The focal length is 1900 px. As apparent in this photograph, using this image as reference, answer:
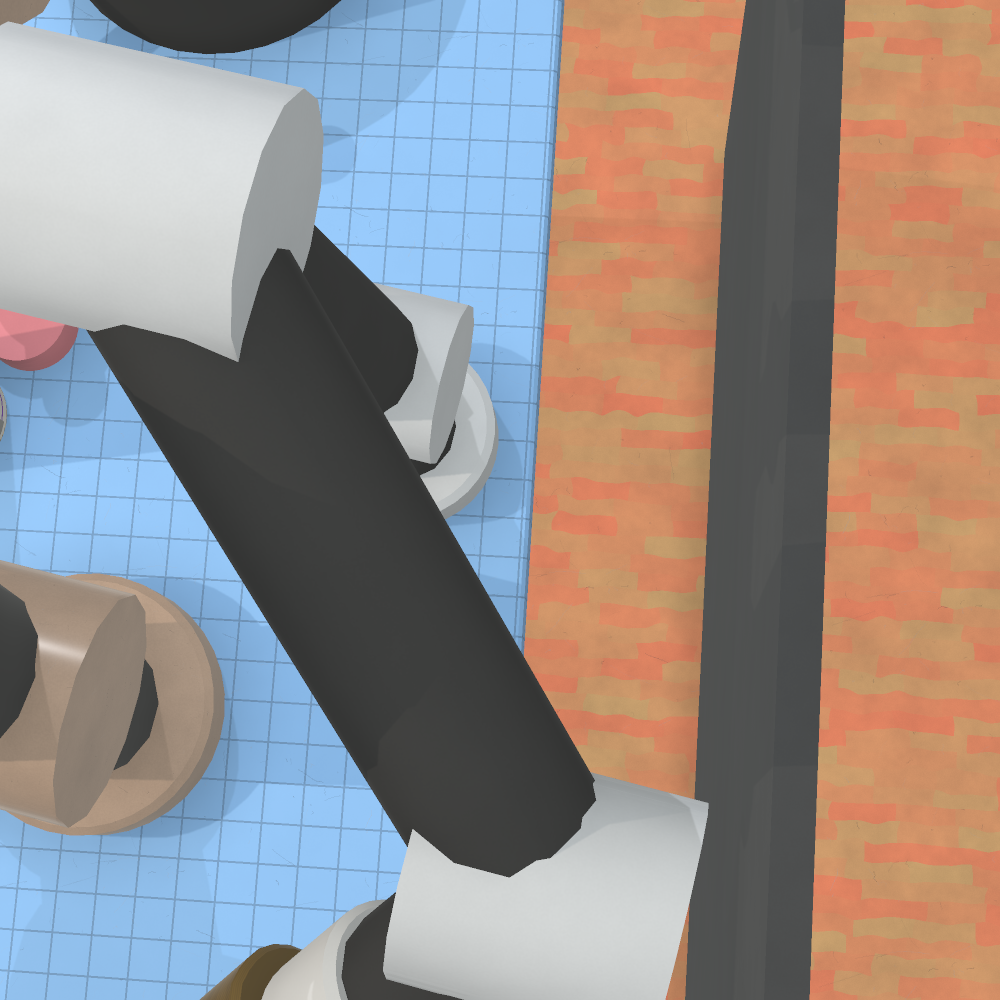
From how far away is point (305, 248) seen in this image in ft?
1.712

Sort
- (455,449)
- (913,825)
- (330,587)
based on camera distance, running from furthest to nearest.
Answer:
(913,825) → (455,449) → (330,587)

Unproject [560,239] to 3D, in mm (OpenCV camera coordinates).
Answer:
(64, -275, 2004)

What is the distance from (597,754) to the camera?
1.909 m

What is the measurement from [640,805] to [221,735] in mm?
489

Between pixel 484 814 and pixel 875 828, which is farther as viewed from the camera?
pixel 875 828

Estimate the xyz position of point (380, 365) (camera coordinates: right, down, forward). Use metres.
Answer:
(-0.047, -0.053, 0.742)

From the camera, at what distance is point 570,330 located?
1.986 metres

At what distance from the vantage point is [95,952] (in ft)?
3.225

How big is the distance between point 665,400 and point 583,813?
1.447 m

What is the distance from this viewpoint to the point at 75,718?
2.553 ft

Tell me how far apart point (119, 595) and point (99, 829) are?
0.202 metres

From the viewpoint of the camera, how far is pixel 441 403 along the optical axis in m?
0.832

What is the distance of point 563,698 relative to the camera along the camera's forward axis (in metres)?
1.921

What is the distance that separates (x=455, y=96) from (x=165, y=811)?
418 millimetres

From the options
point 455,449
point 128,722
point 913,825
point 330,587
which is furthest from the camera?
point 913,825

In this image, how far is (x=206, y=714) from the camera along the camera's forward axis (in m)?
0.966

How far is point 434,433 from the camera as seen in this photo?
833 mm

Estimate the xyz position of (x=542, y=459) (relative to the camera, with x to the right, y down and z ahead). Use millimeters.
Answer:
(44, -42, 1964)

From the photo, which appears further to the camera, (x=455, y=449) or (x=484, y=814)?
(x=455, y=449)

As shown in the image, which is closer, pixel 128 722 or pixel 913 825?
pixel 128 722

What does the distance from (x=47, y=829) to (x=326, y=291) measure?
45.5 centimetres

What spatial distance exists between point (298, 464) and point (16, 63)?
0.399ft
